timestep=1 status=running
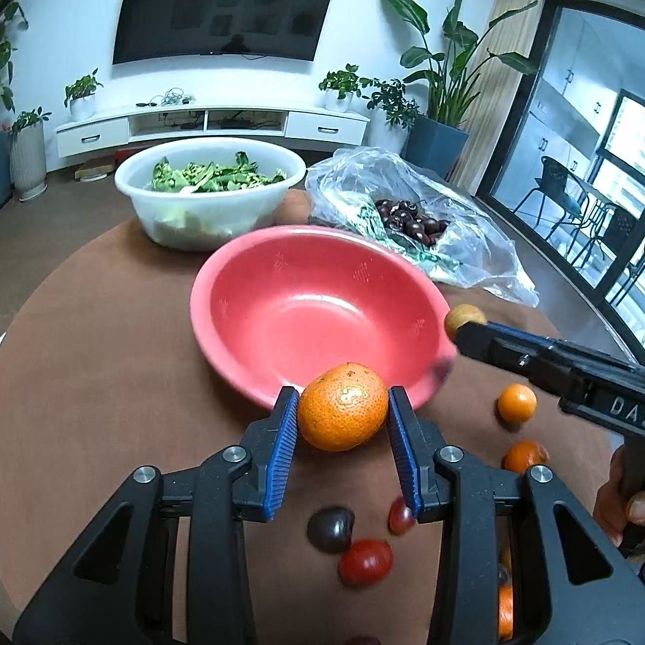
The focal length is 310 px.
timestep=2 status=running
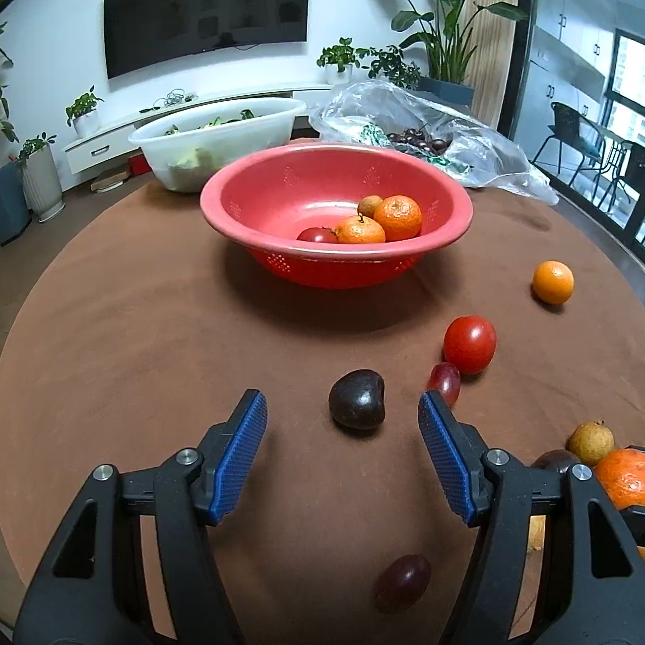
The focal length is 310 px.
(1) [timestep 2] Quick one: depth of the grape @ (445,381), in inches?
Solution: 5.8
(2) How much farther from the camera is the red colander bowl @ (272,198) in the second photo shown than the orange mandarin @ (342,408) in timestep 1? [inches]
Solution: 6.1
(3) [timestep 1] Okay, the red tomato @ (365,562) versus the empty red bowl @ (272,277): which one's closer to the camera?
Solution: red tomato
